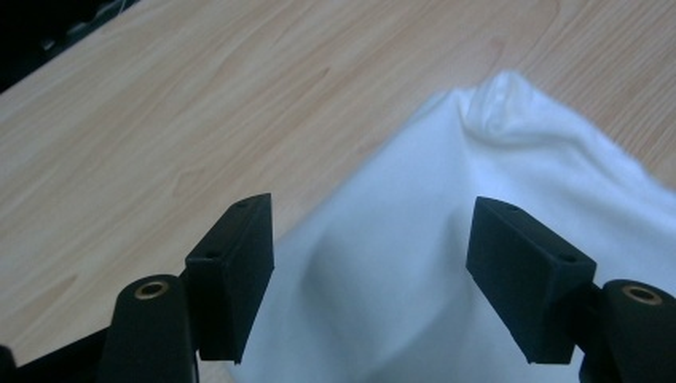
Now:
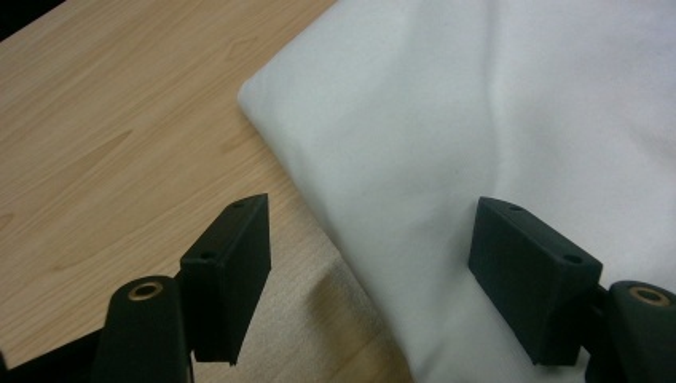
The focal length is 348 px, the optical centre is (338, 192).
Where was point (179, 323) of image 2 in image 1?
on the gripper
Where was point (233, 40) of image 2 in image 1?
[181, 169]
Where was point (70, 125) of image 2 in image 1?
[12, 260]
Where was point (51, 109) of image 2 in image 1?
out of view
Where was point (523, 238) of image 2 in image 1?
on the gripper
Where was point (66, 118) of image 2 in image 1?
[7, 251]
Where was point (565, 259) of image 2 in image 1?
on the gripper
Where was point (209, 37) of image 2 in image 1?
[157, 161]
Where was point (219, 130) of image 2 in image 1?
hidden
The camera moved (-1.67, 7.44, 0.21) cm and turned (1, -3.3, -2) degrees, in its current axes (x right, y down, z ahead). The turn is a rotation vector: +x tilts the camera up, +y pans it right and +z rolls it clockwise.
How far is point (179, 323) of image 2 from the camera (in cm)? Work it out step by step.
In image 1: it moves with the camera, so can't triangulate
Depth ≈ 5.7 cm
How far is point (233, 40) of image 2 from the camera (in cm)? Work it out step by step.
In image 1: (181, 169)
Lens distortion: small
Corrected for the turn = (181, 169) rotated by (-1, 3.3, 2) degrees = (205, 171)
Disparity in y = 171 - 40 = 131 px
Pixels from centre = 171 - 192 = -21 px
Depth = (focal length · move down - pixels from centre · move ahead) / disparity = (348 · 7.44 - (-21) · 0.21) / 131 = (2589.12 - (-4.41)) / 131 = 2593.53 / 131 = 19.8 cm
